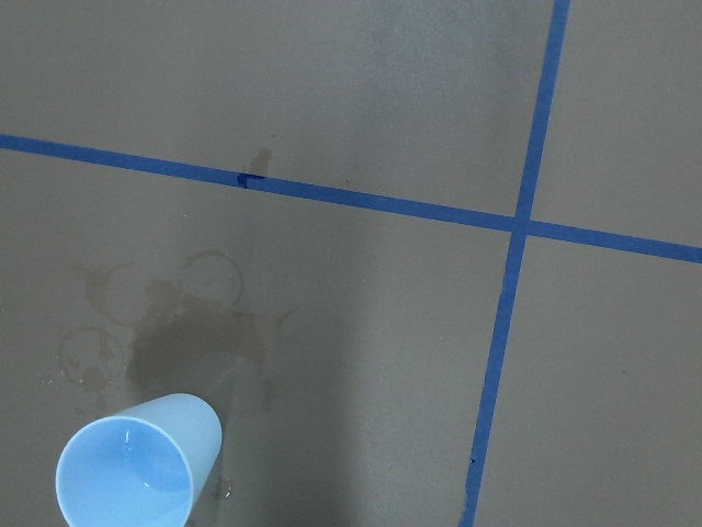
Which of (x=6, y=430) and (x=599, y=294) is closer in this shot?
(x=599, y=294)

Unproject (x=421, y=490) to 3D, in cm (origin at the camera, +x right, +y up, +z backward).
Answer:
(4.8, -15.7, -34.8)

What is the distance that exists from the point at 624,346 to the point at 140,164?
351 millimetres

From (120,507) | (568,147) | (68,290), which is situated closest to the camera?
(120,507)

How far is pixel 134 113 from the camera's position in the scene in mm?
349

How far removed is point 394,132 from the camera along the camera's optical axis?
34.0 cm

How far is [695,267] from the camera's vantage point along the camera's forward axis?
33.3 cm

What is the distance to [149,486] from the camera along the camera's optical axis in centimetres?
33.3

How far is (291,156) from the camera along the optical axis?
1.130ft

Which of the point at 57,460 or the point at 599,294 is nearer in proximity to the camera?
the point at 599,294

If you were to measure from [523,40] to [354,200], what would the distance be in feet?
0.50

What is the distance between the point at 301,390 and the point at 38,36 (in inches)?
12.05

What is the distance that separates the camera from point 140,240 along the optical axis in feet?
1.15

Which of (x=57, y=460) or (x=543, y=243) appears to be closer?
(x=543, y=243)

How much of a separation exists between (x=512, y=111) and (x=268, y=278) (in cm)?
19.9

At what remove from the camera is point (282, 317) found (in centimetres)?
34.8

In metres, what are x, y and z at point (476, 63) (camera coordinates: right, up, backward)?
(0.083, 0.132, -0.336)

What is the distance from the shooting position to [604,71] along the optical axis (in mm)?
331

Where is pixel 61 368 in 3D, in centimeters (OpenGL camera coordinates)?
(-20.5, -7.6, -35.8)

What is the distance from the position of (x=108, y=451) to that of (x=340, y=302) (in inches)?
6.83

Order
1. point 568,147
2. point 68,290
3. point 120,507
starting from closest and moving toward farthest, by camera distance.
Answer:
point 120,507 < point 568,147 < point 68,290

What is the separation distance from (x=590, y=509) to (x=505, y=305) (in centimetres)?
15.1

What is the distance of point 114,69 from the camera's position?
349 mm
